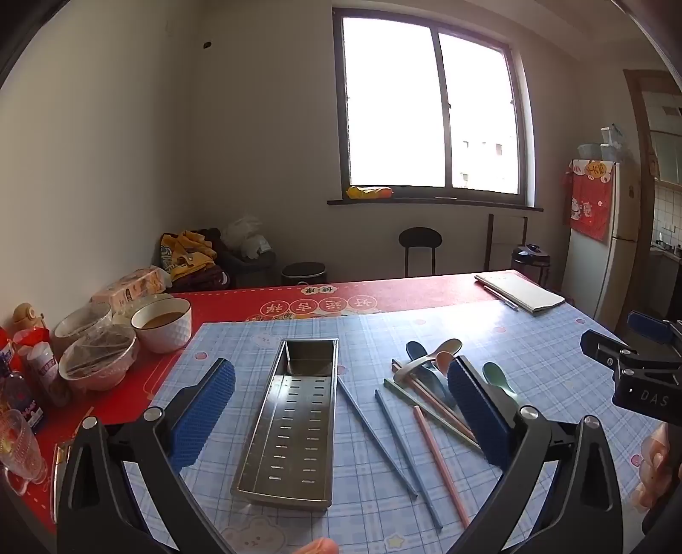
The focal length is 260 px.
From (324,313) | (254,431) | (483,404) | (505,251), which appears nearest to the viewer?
(483,404)

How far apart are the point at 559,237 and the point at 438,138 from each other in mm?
1263

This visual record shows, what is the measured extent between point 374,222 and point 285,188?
0.53 meters

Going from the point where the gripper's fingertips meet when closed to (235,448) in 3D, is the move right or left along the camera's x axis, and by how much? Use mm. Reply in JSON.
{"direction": "left", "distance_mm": 129}

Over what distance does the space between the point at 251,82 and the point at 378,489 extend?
1.71 meters

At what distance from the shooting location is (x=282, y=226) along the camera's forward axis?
4.585ft

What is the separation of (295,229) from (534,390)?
1317mm

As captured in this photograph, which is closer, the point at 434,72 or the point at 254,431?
the point at 254,431

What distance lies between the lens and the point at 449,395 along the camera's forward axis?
32.1 cm

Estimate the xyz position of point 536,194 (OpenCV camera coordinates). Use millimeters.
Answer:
(1433, -645, 1421)

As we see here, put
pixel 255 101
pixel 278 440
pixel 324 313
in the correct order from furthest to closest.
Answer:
pixel 255 101 > pixel 324 313 > pixel 278 440

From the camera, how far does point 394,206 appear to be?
1.41 metres

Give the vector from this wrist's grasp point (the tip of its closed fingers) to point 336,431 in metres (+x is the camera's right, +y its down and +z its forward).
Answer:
(-0.003, 0.152, 0.165)

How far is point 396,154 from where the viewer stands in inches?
56.69

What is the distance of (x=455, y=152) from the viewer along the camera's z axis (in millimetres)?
1451

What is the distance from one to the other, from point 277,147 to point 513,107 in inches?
69.34

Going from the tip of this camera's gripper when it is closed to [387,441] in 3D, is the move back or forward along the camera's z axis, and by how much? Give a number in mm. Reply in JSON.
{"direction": "forward", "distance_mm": 144}

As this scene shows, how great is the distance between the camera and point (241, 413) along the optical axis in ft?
1.05

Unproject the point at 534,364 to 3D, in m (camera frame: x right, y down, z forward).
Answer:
(0.349, 0.145, 0.357)

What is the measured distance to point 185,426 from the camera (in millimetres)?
65

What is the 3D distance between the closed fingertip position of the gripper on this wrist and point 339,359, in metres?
0.33

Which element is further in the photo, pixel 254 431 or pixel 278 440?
pixel 278 440

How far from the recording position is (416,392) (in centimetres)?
35.0

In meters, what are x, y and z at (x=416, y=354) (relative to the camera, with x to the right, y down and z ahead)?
(0.130, 0.119, 0.417)

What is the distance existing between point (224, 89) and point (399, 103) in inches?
41.49

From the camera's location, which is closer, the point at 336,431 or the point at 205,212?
the point at 336,431

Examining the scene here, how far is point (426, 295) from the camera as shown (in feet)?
2.18
